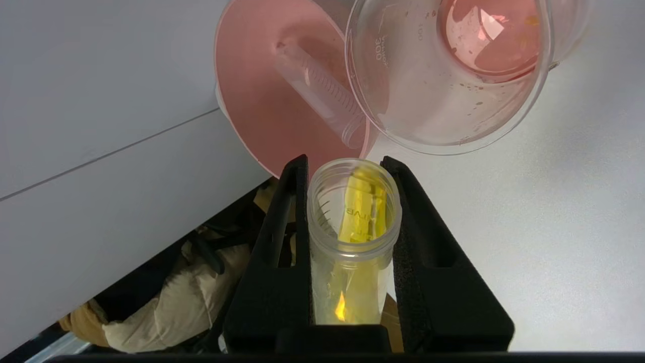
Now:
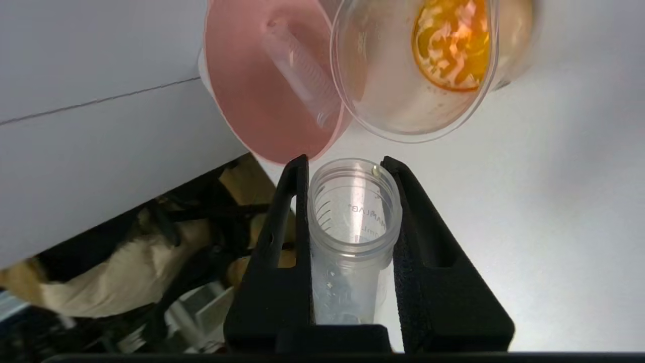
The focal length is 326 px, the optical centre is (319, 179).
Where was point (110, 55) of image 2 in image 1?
[129, 103]
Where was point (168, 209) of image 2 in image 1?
[208, 238]
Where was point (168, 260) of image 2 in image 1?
[214, 289]
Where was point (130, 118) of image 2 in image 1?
[157, 159]
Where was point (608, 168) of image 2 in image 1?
out of view
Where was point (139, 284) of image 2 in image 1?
[190, 315]
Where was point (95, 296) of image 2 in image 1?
[151, 331]
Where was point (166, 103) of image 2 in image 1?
[190, 139]
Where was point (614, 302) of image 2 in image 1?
out of view
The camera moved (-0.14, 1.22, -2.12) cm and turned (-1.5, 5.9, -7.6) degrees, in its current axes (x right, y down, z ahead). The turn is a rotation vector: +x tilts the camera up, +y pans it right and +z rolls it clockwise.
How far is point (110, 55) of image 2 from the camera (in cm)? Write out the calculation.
Match in image 1: (129, 103)
Lens distortion: small
Corrected for the turn = (129, 103) rotated by (1.5, -5.9, 7.6) degrees = (93, 60)
Parallax in x = 93 - 110 = -17 px
Pixels from centre = 93 - 319 = -226 px
Depth = (focal length · move right - pixels from centre · move ahead) / parallax = (326 · (-0.14) - (-226) · (-2.12)) / (-17) = (-45.64 - 479.12) / (-17) = -524.76 / (-17) = 30.9 cm
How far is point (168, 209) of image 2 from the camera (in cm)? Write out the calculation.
Match in image 1: (208, 238)
Lens distortion: small
Corrected for the turn = (208, 238) rotated by (1.5, -5.9, 7.6) degrees = (163, 214)
Parallax in x = 163 - 168 = -5 px, too small to triangulate
Estimated depth ≈ 100.6 cm
